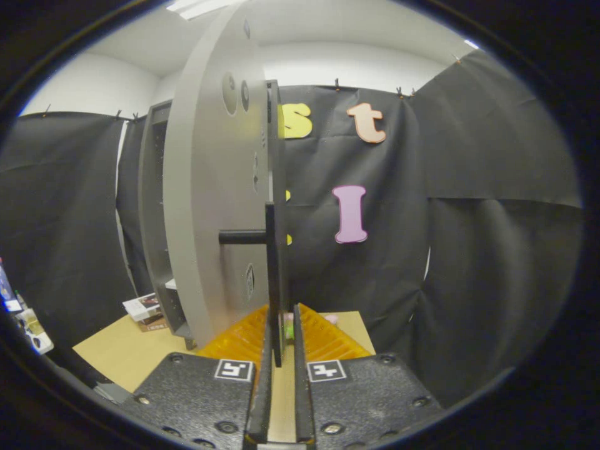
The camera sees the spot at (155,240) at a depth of 50.3 centimetres.
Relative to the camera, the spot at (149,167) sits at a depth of 45.5 centimetres.
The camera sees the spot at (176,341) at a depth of 59.7 centimetres.
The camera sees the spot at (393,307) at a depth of 91.1 centimetres.
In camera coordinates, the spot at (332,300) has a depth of 95.7 centimetres.
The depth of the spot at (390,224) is 90.4 centimetres.
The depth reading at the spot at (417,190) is 87.2 centimetres.
